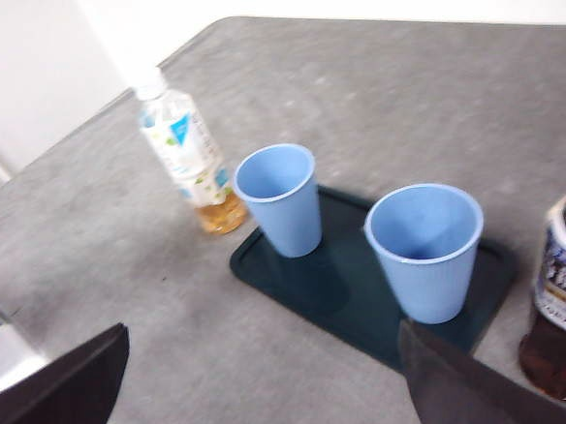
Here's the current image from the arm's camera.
<question>What's the distance between the gripper's fingertips and the label @ (550, 289)? Measure in cm.</question>
<answer>roughly 21.0cm</answer>
<question>Along the tool's pointing axis, how far past the tip is the tray @ (336, 287)? Measure in cm.</question>
<answer>roughly 28.6cm</answer>
<question>gripper pushed 22cm where it points... still short of the dark tea bottle @ (543, 346)?</question>
<answer>no</answer>
<question>Could you tell me the side and height adjustment to line the gripper up with the dark tea bottle @ (543, 346)? Measure in cm.</question>
<answer>18.7cm right / 10.7cm down</answer>
